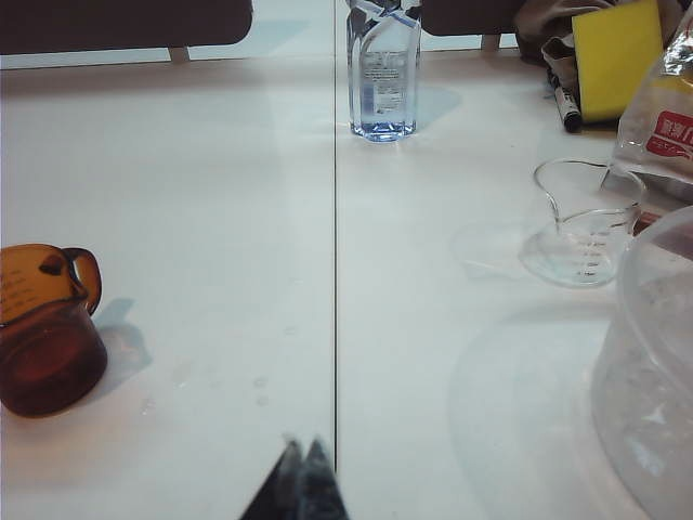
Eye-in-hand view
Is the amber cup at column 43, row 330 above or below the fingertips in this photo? Above.
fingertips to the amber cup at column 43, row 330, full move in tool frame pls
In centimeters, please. left by 12.7; down by 5.7; forward by 10.1
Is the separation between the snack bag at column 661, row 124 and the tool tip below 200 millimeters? No.
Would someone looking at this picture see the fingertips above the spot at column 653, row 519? Yes.
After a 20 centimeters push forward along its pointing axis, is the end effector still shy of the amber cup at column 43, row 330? No.
